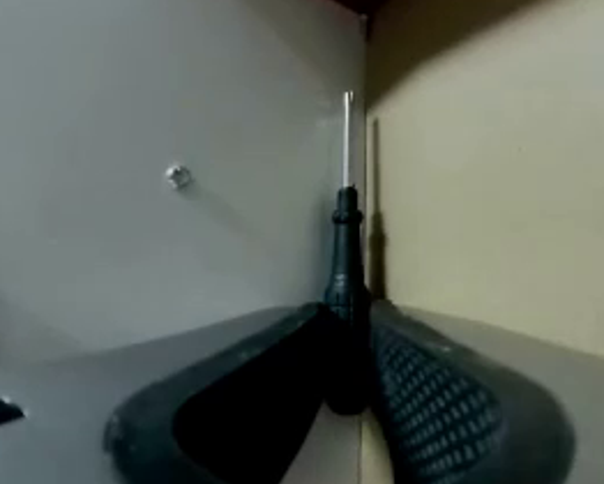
**Where along the depth axis is pixel (74,74), counting from the camera? Spell it out.**
Eighty-four millimetres

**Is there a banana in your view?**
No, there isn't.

**Depth reading at the screwdriver seen at (344,256)? Spell it out.**
One hundred twenty-two millimetres

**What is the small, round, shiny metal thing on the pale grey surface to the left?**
It looks like the head of a screw.

**Estimate depth: the spot seen at (123,162). Spell it out.**
Ninety-two millimetres

**between pixel (425,263) and pixel (44,180) which is further from camera**
Pixel (425,263)

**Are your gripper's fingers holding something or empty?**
They are holding something between their tips.

